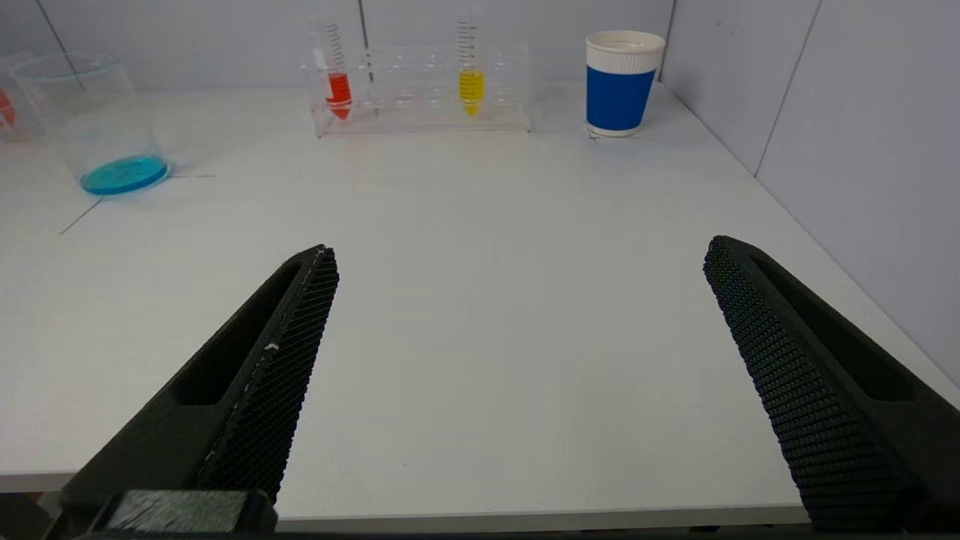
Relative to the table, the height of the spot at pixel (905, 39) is one hundred thirty-seven millimetres.
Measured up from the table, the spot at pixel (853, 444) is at one hundred forty-six millimetres.
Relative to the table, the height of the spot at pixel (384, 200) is zero millimetres.
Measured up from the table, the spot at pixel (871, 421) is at one hundred fifty millimetres.
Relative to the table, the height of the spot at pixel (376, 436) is zero millimetres.
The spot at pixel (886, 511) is one hundred forty-four millimetres above the table.
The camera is two hundred twelve millimetres above the table.
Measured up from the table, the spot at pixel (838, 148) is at sixty-four millimetres.
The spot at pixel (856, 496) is one hundred forty millimetres above the table.
